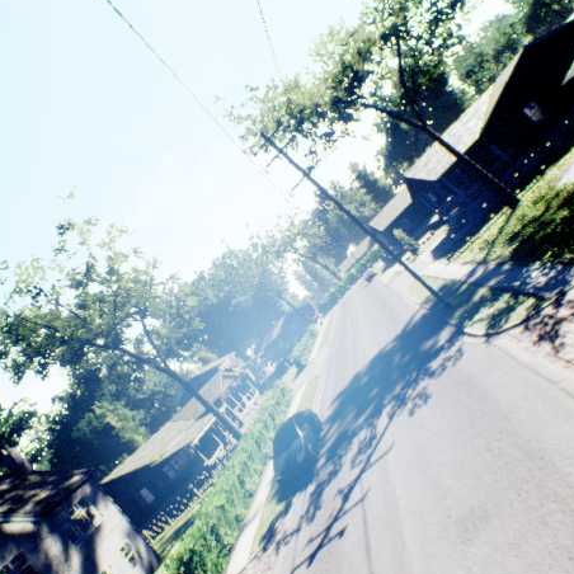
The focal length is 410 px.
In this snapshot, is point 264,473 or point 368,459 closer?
point 368,459

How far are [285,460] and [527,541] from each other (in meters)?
11.4

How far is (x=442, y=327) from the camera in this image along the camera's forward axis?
18.2 m

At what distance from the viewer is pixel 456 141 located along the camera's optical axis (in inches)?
1344

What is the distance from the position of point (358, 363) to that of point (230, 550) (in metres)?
12.6

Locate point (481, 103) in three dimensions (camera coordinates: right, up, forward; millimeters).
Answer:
(16114, 15317, 35468)

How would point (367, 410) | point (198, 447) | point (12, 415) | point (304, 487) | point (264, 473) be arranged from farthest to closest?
point (12, 415) → point (198, 447) → point (264, 473) → point (367, 410) → point (304, 487)

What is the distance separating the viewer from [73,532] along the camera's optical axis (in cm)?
2579

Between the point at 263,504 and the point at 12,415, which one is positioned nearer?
the point at 263,504

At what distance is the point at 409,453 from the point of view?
11.3 metres

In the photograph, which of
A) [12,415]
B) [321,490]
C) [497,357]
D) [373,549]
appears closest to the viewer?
[373,549]

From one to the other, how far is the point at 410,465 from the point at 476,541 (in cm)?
368

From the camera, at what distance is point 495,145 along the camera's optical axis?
33830mm

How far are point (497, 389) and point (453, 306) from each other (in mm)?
8701

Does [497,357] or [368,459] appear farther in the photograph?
[368,459]

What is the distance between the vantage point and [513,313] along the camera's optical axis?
1325 centimetres

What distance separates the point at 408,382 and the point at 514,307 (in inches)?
182

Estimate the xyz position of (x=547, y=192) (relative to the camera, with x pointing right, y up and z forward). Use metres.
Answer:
(13.40, 4.89, 22.28)

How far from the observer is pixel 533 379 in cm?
968

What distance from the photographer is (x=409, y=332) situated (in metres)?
21.9

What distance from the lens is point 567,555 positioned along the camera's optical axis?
5.79 metres

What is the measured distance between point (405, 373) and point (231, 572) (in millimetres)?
9768

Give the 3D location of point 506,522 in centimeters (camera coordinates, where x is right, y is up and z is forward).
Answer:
(357, -388, 701)
